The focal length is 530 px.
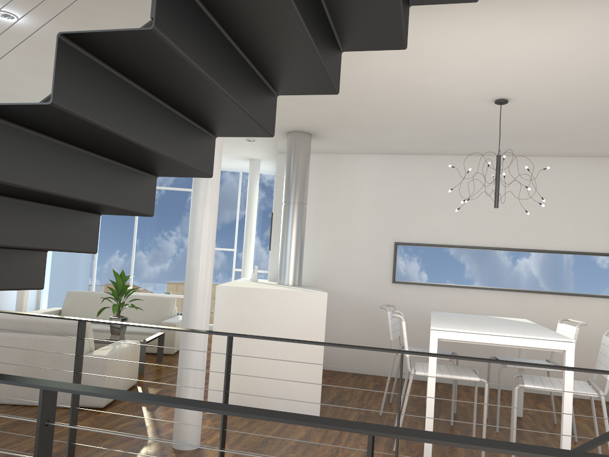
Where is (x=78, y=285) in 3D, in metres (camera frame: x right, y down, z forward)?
(-3.35, 0.65, 7.83)

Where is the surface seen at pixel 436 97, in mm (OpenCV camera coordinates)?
(890, -971, 3546)

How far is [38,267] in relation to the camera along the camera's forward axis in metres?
2.22

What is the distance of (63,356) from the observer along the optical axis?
3391mm

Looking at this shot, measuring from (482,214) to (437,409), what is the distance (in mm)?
1990

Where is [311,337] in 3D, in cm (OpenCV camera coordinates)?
(5, 64, 353)

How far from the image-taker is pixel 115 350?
3637mm

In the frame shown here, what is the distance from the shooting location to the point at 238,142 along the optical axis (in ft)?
20.0

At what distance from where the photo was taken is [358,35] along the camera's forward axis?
6.12 feet

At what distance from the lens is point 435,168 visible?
5.19 m

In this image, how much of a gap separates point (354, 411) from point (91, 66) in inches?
121

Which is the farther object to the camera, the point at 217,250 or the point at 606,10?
the point at 217,250

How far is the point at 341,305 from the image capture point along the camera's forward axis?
5316 mm

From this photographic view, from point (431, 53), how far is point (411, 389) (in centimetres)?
294

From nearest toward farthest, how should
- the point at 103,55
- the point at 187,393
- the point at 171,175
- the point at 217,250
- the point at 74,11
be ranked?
1. the point at 103,55
2. the point at 171,175
3. the point at 187,393
4. the point at 74,11
5. the point at 217,250

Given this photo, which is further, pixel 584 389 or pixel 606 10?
pixel 584 389

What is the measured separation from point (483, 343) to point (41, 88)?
414 centimetres

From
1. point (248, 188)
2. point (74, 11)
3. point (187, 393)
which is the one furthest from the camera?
point (248, 188)

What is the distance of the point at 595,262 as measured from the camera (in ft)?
16.0

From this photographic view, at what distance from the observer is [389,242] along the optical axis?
5.24 metres

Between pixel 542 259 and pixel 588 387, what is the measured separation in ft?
7.45

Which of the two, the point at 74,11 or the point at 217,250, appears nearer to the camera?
the point at 74,11

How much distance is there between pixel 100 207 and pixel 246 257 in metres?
5.01
